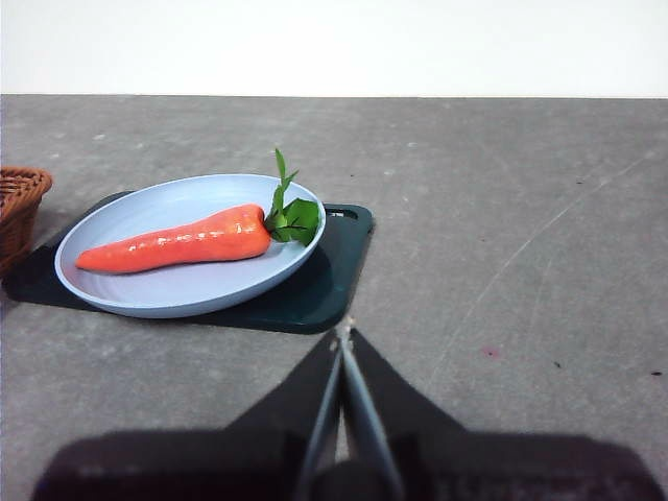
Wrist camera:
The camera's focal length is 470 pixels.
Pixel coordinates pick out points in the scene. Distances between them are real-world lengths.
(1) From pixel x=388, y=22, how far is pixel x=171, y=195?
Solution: About 43.0 centimeters
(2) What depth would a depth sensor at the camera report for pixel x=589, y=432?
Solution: About 23.7 centimeters
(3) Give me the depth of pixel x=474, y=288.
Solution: About 33.5 centimeters
